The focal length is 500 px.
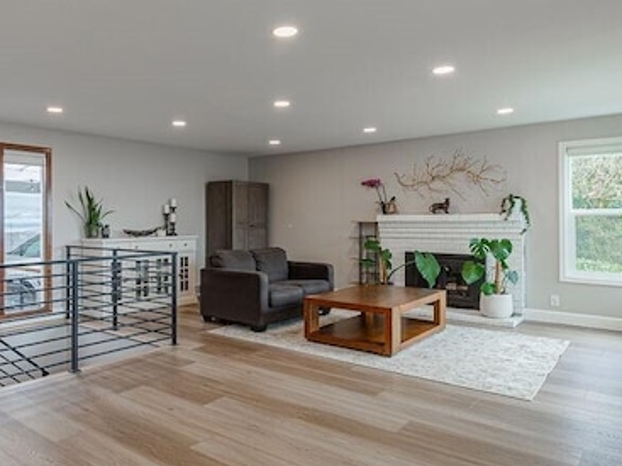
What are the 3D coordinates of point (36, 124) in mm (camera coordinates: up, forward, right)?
(1287, 5486, -3252)

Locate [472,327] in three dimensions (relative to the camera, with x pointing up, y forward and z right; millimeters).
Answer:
(-1072, 6079, 1765)

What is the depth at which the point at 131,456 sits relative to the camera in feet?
8.34

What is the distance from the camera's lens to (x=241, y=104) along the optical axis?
194 inches

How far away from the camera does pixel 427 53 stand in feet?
12.0

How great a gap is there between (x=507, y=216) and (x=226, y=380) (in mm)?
4358

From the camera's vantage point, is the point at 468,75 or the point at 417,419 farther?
the point at 468,75

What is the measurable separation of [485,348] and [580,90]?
98.6 inches

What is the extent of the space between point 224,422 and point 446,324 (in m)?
3.78

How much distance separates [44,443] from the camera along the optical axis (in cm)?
261

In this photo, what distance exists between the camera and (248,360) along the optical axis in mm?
4419

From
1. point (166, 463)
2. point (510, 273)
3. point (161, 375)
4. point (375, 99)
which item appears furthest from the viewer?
point (510, 273)

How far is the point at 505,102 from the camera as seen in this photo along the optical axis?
5.32 metres

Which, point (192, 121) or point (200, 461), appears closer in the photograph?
point (200, 461)

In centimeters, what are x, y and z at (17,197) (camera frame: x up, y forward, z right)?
(42, 548, -349)

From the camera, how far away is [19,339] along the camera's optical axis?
5095 millimetres

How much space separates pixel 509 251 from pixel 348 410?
388 centimetres

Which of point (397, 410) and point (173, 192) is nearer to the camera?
point (397, 410)

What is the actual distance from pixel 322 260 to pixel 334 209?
2.83 feet

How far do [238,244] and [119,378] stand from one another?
448 cm

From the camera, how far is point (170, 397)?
11.2ft

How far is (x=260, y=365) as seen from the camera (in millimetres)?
4285

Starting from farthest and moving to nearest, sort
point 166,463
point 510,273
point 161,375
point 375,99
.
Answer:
point 510,273 > point 375,99 > point 161,375 > point 166,463
